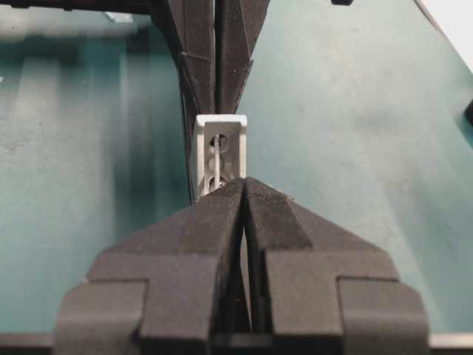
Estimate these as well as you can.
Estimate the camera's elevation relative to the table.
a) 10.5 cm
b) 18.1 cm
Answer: b
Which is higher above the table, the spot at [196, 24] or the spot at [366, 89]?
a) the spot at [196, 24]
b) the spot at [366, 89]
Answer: a
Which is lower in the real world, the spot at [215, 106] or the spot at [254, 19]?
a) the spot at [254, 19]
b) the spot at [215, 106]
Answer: b
